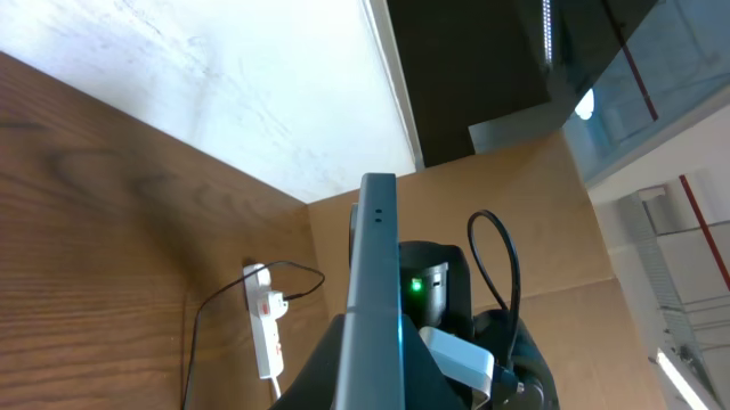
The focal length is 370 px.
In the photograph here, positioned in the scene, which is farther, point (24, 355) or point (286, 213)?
point (286, 213)

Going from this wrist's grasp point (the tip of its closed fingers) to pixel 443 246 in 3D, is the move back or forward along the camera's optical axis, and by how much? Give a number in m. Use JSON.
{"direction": "forward", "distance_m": 0.218}

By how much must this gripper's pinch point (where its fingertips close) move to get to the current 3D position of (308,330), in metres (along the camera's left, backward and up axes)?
(0.149, -0.834, -0.280)

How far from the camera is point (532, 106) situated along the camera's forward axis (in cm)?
86.6

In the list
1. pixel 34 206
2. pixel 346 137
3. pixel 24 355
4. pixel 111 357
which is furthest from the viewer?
pixel 346 137

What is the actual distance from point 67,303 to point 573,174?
41.00 inches

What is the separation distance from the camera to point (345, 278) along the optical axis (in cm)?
109.3

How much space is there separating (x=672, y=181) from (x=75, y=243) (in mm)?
3502

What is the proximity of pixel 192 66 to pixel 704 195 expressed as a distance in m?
3.42

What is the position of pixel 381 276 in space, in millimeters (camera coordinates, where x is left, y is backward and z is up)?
(-3, -86, -16)

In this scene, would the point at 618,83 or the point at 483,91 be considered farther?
the point at 618,83

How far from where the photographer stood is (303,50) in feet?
1.55

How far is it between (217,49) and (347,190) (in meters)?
0.71

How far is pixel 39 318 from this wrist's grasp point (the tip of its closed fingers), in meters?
0.39

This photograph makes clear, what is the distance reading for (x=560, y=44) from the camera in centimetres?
68.2

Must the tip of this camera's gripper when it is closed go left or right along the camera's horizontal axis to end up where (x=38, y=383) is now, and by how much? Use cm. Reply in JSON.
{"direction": "left", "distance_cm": 28.9}

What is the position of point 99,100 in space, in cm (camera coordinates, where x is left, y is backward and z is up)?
(34.2, -46.7, 13.4)

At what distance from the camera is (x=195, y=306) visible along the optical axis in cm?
54.5

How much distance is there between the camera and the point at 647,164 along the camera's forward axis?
2.20 m

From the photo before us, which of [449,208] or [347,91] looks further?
[449,208]

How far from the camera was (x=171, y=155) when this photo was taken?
1.907 feet

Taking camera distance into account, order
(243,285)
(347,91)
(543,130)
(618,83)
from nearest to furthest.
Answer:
(347,91), (243,285), (543,130), (618,83)

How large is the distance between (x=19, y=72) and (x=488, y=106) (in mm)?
768

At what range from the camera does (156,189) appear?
53.0 centimetres

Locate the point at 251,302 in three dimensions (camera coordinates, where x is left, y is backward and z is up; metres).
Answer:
(0.215, -0.682, -0.178)

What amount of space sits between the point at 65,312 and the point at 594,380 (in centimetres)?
102.3

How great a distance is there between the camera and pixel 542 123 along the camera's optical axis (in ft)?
3.16
